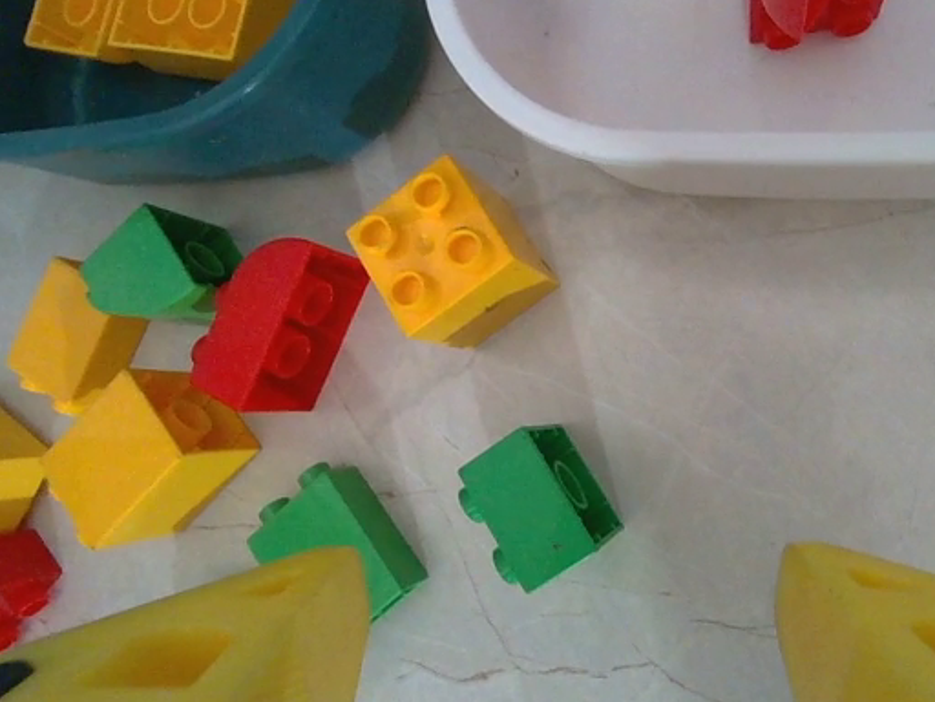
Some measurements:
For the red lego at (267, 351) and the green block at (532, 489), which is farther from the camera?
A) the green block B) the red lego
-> B
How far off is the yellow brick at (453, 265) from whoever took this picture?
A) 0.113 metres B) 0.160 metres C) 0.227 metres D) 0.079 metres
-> B
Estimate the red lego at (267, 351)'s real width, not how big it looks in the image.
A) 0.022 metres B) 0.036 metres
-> B
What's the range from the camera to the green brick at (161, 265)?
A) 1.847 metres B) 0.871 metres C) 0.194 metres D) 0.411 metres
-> C
